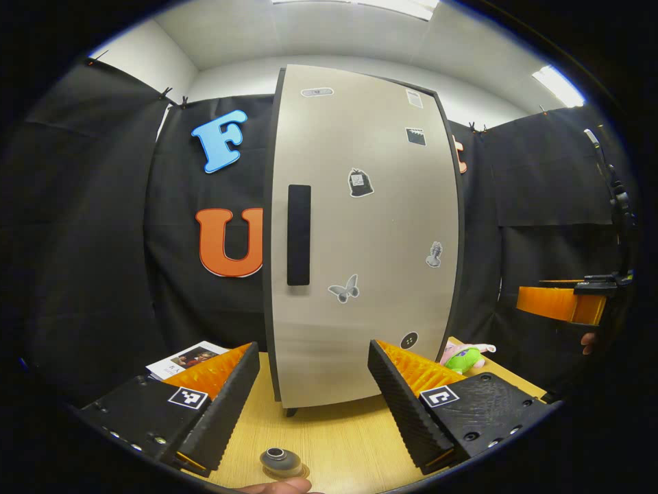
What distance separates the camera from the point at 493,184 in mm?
968

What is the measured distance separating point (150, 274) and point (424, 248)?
0.95m

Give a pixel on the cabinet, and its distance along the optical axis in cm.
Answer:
(361, 240), 34.0 cm

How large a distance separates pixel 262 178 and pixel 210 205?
241 millimetres

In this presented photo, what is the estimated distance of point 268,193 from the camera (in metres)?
0.31

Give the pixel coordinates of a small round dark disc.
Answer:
[281, 462]

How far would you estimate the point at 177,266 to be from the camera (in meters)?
0.71

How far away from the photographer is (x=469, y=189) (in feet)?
3.16

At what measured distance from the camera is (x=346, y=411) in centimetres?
41.7

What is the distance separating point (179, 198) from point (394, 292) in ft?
2.81

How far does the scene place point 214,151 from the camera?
2.470 feet

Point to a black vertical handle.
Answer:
(298, 235)

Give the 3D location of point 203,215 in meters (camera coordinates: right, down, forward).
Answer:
(-0.483, -0.142, 0.743)

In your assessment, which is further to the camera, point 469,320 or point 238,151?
point 469,320

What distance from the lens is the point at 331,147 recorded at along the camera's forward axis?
320 millimetres

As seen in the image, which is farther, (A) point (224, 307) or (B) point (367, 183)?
(A) point (224, 307)

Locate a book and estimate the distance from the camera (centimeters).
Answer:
[186, 359], 44.1 centimeters

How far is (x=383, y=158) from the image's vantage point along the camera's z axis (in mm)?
341

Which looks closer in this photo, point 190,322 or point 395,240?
point 395,240

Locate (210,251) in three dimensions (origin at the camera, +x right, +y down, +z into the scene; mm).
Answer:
(-450, 19, 745)

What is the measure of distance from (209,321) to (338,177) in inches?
31.16
